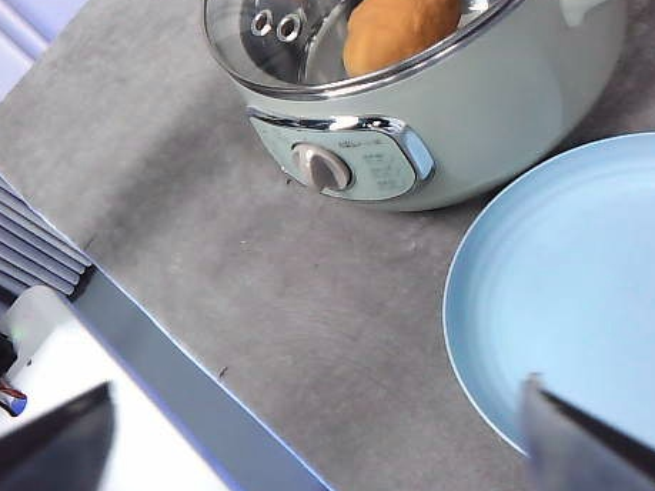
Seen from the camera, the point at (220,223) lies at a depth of 526 millimeters.
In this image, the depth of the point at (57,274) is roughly 1672 millimeters.
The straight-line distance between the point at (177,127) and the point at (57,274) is 1212 millimeters.
